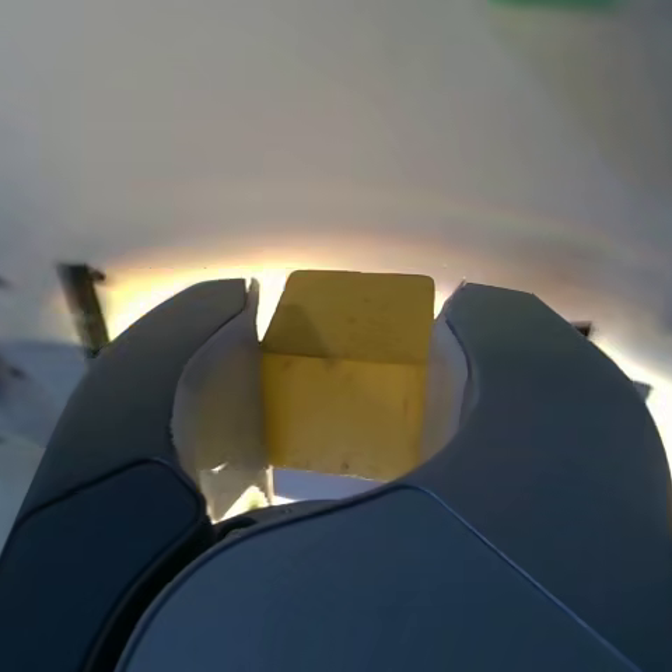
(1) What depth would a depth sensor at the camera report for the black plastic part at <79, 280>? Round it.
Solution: 0.31 m
